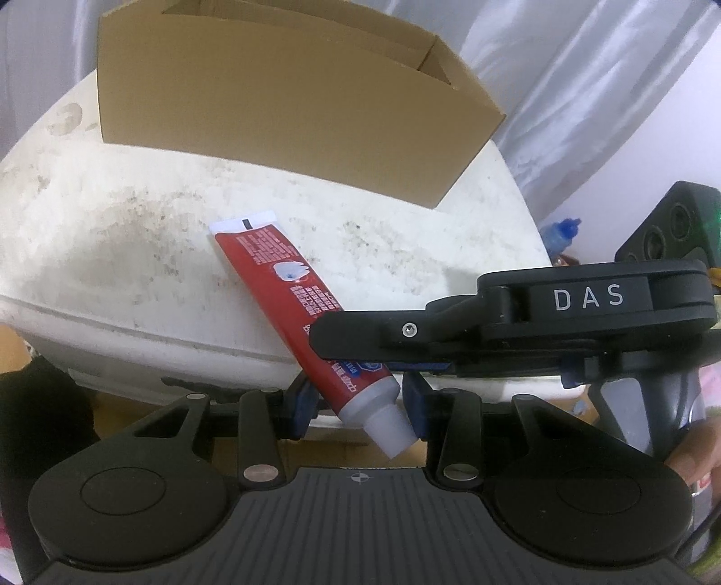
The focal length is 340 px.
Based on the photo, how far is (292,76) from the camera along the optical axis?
15.5cm

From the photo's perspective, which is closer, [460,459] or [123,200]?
[460,459]

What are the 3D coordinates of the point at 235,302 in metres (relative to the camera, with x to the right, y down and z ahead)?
(-0.067, -0.003, 0.171)

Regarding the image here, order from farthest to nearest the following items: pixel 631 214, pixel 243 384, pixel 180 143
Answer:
pixel 631 214 → pixel 180 143 → pixel 243 384

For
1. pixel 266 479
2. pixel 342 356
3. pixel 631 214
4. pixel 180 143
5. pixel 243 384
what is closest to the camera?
pixel 266 479

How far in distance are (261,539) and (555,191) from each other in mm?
948

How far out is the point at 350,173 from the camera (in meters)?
0.231

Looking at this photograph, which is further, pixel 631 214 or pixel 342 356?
pixel 631 214

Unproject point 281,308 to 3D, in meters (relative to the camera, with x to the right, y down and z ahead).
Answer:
(-0.032, 0.001, 0.139)

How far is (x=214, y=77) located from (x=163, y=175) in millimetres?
78

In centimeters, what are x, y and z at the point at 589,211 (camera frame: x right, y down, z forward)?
(83.8, -34.7, 97.2)

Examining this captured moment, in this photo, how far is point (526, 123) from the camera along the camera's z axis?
58.0 centimetres

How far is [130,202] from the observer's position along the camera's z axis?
0.570ft

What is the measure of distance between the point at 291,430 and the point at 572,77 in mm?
780

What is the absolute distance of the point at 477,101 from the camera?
0.559 feet

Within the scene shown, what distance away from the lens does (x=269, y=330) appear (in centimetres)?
17.0

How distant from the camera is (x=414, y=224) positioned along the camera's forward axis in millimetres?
258

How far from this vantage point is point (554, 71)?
1.510 feet

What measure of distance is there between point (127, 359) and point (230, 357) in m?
0.053

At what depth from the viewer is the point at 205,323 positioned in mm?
159

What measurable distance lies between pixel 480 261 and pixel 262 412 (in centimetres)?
23.1

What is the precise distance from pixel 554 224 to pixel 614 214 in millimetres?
262
